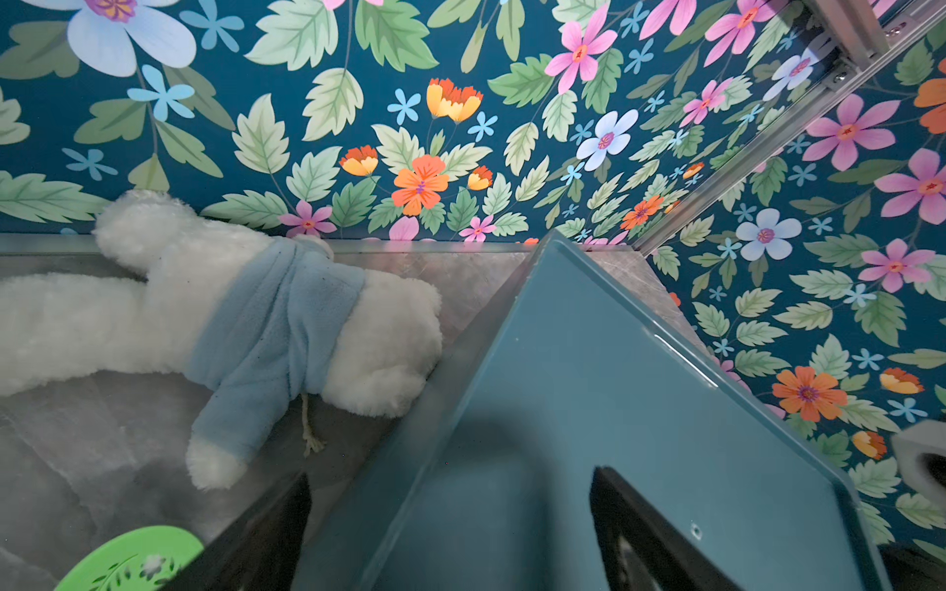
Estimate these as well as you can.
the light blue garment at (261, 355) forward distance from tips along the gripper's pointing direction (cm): 12.2
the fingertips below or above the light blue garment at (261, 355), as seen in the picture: below
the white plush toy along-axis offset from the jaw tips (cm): 13.5
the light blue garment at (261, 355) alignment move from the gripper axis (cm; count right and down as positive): [-13.4, 4.7]
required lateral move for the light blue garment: left
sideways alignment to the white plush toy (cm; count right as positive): -12.7
